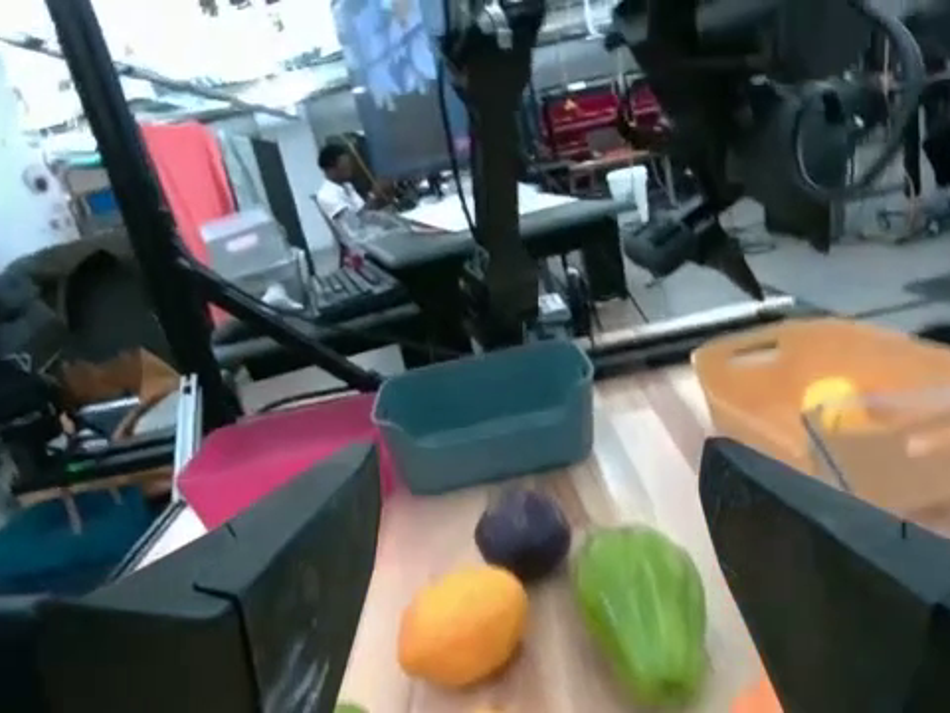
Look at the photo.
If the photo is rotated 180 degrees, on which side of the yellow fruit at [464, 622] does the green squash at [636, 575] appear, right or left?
left
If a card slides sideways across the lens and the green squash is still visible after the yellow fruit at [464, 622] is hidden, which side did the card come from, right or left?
left
